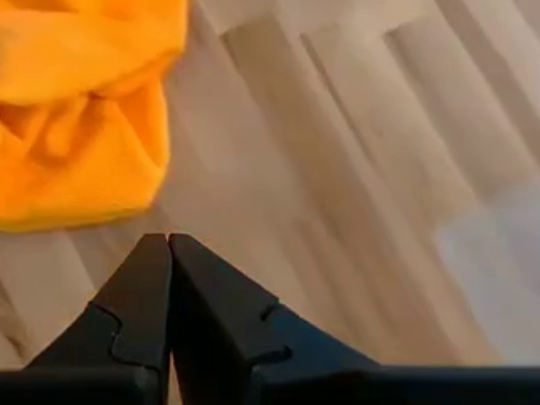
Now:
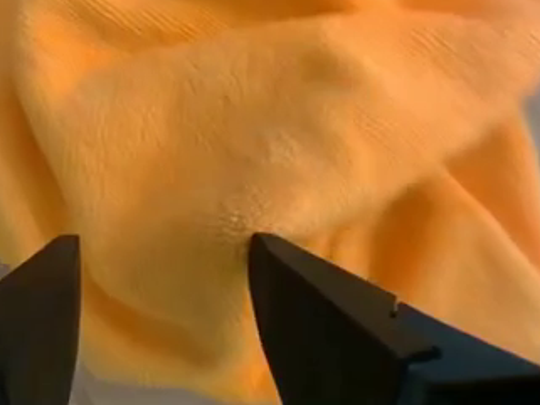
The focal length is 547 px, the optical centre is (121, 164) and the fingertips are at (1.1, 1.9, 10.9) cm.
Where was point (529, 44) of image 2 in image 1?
[148, 38]
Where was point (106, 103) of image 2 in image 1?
out of view
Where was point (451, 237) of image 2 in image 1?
[106, 133]
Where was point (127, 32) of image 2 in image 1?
out of view
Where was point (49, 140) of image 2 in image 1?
out of view
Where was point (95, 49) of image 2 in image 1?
out of view
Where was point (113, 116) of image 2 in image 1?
out of view
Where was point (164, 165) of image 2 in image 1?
out of view
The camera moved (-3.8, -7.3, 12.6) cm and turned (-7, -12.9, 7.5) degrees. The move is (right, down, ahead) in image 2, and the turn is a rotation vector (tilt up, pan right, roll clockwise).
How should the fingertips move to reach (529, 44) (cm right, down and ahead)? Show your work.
In image 1: (148, 38)
Lens distortion: small
Without the rotation = (148, 38) rotated by (7, 12.9, -7.5) degrees = (255, -52)
Shift in x = 255 - 529 = -274 px
Pixels from centre = 255 - 121 = 134 px
Depth = (focal length * move right - pixels from centre * move ahead) / shift = (547 * (-3.8) - 134 * 12.6) / (-274) = (-2078.6 - 1688.4) / (-274) = -3767 / (-274) = 13.7 cm
Right of the camera = (x - centre x) * depth / focal length = (529 - 121) * 13.7 / 547 = 10.2 cm
Down from the camera = (y - centre y) * depth / focal length = (44 - 164) * 13.7 / 547 = -3.0 cm
From the fingertips = (right, down, depth) - fingertips = (10.2, -3.0, 13.7) - (1.1, 1.9, 10.9) = (9.1, -4.9, 2.8) cm
Between the fingers? no
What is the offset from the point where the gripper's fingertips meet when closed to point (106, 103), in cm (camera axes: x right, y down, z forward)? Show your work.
In image 1: out of view, so can't triangulate
Estimated depth ~ 14.2 cm
Right of the camera = (x - centre x) * depth / focal length = (106 - 121) * 14.2 / 547 = -0.4 cm
Down from the camera = (y - centre y) * depth / focal length = (103 - 164) * 14.2 / 547 = -1.6 cm
From the fingertips = (right, down, depth) - fingertips = (-0.4, -1.6, 14.2) - (1.1, 1.9, 10.9) = (-1.5, -3.5, 3.3) cm
Between the fingers? no
